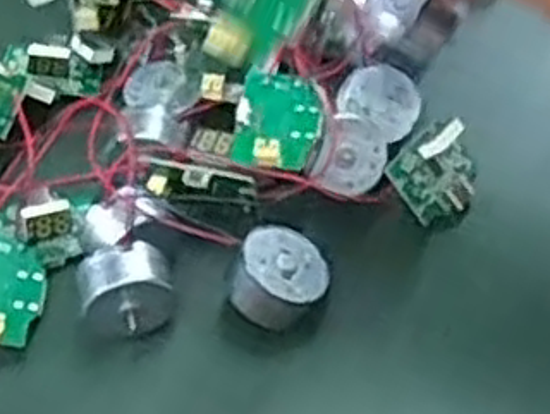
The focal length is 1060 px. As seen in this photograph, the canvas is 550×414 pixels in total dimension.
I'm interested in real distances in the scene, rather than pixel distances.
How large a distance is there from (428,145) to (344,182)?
0.026 meters

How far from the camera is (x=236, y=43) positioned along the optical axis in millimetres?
217

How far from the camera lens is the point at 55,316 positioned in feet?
0.930

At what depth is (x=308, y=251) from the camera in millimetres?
282

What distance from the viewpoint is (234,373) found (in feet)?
0.941

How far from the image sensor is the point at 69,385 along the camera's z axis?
27.6 centimetres

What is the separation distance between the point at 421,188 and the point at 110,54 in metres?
0.111

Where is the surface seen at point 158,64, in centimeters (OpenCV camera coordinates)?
(-3.6, -4.5, 33.1)

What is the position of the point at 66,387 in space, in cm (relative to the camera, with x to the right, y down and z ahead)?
(-5.3, 4.5, 27.6)

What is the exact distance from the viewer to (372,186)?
0.980 ft

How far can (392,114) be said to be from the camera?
1.023 ft

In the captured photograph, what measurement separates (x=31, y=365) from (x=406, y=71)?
0.135m

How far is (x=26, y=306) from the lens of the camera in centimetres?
28.0

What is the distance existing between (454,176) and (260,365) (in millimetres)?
78

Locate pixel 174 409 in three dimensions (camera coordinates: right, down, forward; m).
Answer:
(-0.026, 0.052, 0.279)

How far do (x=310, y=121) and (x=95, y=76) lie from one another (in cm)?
8.5

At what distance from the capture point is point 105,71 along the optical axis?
13.47 inches
